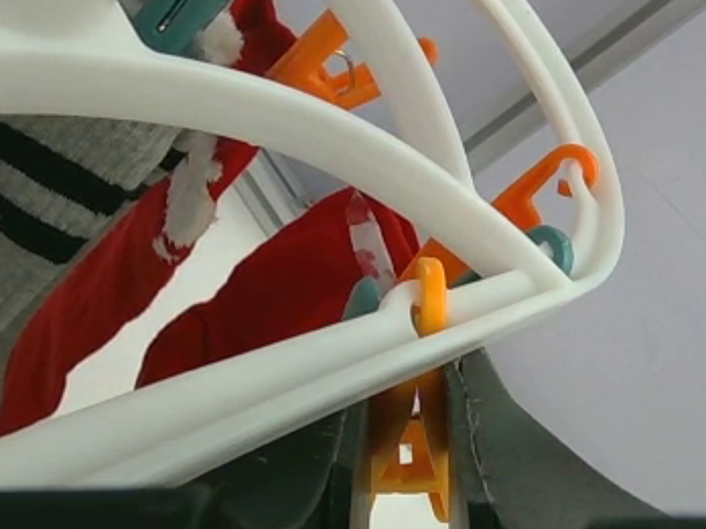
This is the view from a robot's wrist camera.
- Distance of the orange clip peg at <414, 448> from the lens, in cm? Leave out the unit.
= 13.3
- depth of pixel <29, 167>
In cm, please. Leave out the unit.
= 14.2
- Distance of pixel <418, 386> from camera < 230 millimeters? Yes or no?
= Yes.
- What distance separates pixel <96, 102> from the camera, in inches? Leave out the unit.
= 3.8
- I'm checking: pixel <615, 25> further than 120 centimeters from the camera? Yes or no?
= No.
